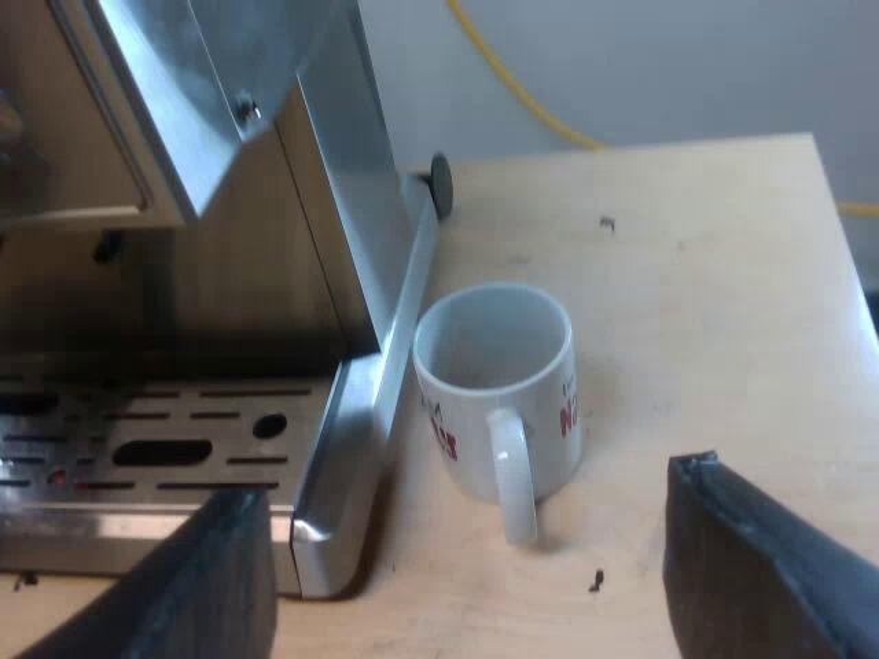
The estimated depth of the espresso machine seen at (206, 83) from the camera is 306 mm.
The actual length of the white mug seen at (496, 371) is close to 135 mm.
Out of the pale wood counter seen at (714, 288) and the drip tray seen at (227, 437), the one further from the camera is the pale wood counter.
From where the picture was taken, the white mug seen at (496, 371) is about 473 mm away.
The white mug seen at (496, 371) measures 76 mm across.
